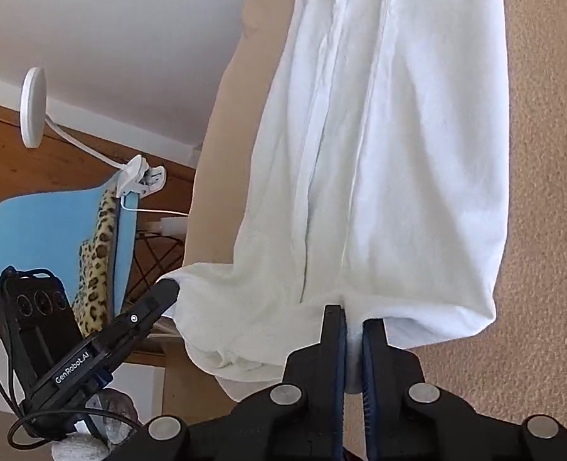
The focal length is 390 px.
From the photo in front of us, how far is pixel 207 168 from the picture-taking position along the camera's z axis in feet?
1.63

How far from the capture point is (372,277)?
0.18 m

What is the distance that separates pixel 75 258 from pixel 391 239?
1.02 m

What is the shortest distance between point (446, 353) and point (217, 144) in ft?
1.34

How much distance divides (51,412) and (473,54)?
35.6cm

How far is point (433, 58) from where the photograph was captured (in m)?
0.18

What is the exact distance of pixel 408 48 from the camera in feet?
0.65

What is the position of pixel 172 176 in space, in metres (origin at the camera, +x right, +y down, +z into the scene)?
(-0.479, -0.227, 1.601)

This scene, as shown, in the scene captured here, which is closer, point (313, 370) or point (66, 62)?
point (313, 370)

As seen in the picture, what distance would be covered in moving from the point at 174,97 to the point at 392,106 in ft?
3.96

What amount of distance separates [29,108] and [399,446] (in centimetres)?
46.8

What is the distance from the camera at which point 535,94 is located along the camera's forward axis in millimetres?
134

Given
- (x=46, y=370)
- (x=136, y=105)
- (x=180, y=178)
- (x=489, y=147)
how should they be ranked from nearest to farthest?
(x=489, y=147)
(x=46, y=370)
(x=136, y=105)
(x=180, y=178)

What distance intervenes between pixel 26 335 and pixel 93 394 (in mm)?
71

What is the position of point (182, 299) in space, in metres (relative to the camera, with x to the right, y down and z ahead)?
(-0.073, 0.049, 0.267)

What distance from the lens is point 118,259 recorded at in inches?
27.03

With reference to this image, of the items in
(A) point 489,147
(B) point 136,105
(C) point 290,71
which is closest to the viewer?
(A) point 489,147

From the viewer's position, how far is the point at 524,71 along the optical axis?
0.14 meters

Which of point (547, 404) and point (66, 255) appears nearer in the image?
point (547, 404)

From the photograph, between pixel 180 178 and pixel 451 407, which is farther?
pixel 180 178

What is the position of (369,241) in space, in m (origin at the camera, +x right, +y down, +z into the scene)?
(0.042, 0.005, 0.187)

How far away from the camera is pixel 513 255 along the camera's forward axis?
13.2 centimetres

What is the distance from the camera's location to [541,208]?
0.412 feet
